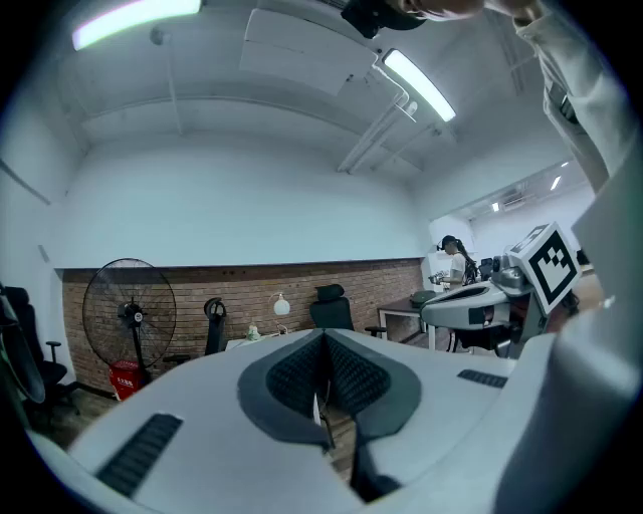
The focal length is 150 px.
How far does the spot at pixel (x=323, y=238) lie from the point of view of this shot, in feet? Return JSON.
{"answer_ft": 5.5}
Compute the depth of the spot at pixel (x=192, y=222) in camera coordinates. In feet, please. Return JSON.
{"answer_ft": 3.6}
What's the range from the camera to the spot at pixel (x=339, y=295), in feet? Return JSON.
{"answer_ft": 5.2}
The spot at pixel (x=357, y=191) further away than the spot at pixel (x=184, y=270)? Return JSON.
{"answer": true}
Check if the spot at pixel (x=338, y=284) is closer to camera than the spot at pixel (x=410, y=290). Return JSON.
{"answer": true}
